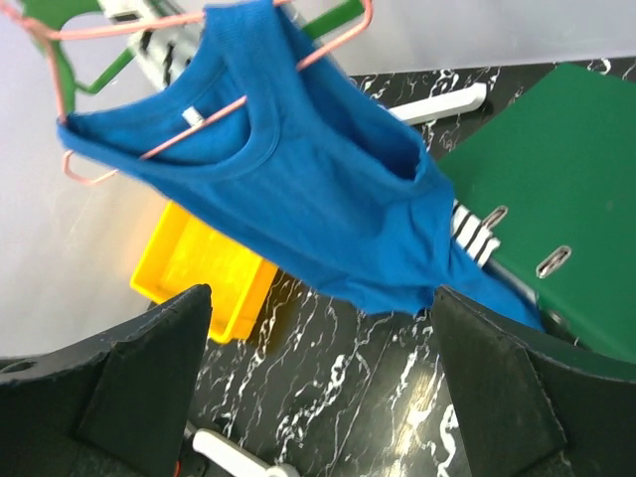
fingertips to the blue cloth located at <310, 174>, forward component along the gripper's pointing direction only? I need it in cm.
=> 20.0
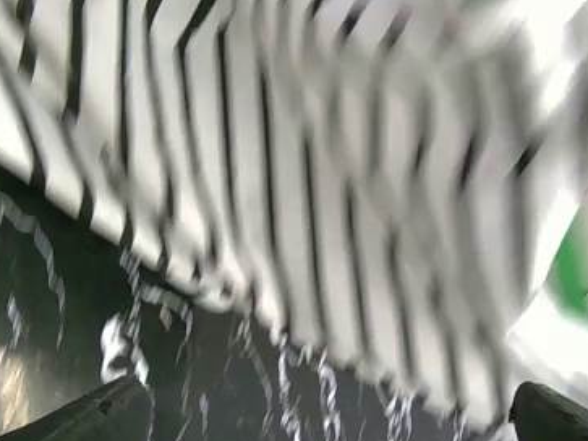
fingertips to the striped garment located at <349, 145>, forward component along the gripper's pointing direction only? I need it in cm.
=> 8.4
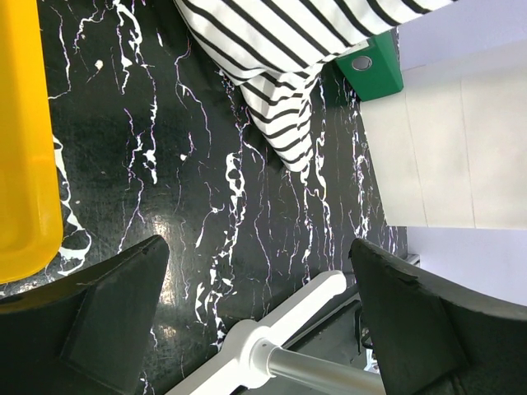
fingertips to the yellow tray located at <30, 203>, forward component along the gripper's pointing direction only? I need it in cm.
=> 0.5
